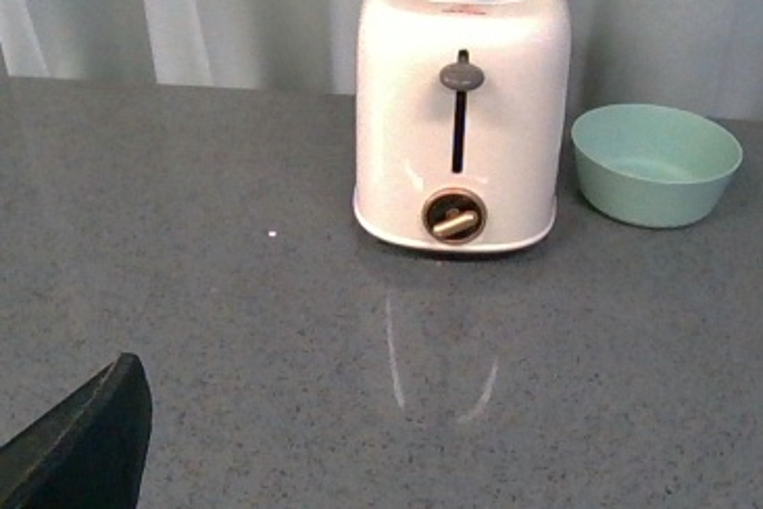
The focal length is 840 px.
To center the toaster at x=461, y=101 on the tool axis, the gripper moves 27 millimeters right and 110 millimeters down.
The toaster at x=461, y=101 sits 378 millimeters from the gripper's fingertips.
